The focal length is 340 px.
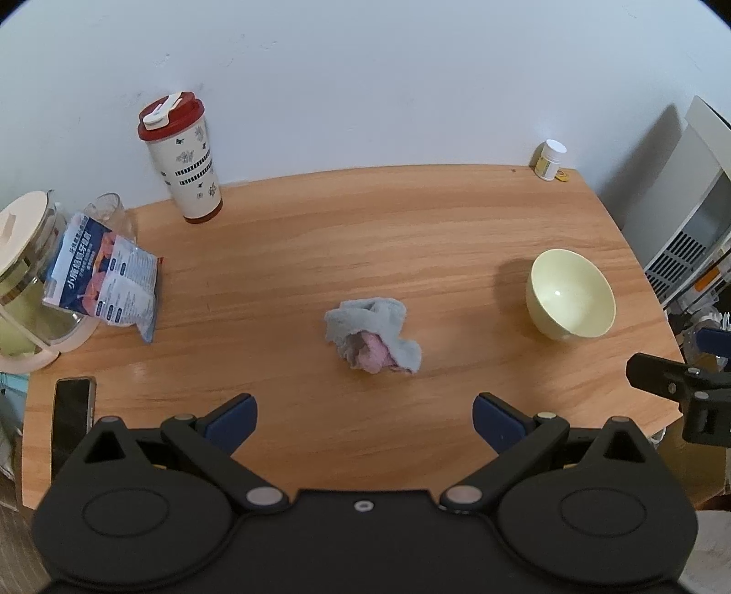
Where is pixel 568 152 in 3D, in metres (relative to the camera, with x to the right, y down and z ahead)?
(0.382, -0.305, 0.518)

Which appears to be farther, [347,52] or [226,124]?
[226,124]

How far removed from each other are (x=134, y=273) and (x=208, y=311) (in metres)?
0.109

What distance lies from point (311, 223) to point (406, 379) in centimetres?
24.7

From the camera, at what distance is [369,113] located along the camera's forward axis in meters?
0.429

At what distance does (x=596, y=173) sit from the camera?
565mm

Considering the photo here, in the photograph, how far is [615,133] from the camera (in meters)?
0.467

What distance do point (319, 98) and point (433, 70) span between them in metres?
0.162

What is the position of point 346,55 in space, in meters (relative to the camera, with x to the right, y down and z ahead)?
(-0.028, -0.328, 0.343)

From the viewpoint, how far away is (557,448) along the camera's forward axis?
0.260ft

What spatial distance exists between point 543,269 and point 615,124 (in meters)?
0.414

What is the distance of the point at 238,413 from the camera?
0.115 meters

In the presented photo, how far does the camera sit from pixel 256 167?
476 mm

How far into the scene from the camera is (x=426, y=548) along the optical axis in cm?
4.6

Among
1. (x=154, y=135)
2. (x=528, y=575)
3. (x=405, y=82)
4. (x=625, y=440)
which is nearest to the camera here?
(x=528, y=575)

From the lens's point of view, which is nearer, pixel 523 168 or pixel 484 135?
pixel 484 135

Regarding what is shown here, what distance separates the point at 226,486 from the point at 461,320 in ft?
1.170

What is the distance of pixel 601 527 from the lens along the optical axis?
4.2 cm

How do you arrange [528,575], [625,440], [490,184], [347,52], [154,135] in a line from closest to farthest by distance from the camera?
[528,575] → [625,440] → [154,135] → [347,52] → [490,184]

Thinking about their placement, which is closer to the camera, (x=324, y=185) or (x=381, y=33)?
(x=381, y=33)

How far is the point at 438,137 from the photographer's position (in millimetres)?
480

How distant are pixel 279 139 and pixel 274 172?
6.3 centimetres

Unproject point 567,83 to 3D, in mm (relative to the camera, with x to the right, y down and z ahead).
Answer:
(319, -367, 385)
